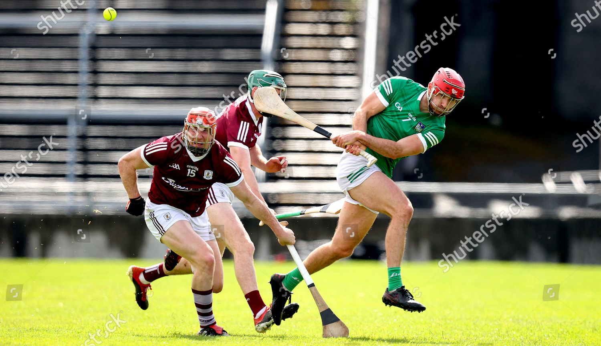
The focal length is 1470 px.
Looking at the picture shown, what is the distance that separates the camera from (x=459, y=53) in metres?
48.7

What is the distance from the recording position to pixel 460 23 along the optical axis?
1890 inches

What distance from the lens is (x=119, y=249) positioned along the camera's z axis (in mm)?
23812

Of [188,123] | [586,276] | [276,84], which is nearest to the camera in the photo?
[188,123]

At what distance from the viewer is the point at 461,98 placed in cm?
1166

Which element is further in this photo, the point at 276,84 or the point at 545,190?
the point at 545,190

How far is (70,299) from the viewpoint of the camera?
53.1 feet

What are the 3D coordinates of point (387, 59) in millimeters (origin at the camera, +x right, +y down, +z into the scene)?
(2201, -2867, 37406)

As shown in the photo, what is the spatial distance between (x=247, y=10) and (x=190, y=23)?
1.53 m

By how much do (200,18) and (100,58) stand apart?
2768mm

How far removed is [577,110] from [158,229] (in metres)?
39.1

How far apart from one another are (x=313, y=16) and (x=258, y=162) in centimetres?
2130

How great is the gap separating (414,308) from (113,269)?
11.9 m

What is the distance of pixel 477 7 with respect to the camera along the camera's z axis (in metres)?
47.7

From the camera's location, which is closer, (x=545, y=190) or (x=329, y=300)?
(x=329, y=300)

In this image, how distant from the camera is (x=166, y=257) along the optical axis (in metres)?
12.8

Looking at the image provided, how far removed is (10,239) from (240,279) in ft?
42.4

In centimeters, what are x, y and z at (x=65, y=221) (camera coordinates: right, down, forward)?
(-376, 77, 2364)

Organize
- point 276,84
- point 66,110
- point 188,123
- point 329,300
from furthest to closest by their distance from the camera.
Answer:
point 66,110 > point 329,300 > point 276,84 > point 188,123

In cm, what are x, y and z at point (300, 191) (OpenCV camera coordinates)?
(0, 33, 2617)

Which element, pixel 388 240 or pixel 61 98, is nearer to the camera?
pixel 388 240

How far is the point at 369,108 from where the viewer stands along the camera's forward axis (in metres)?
12.2

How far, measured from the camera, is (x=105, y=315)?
13609 millimetres
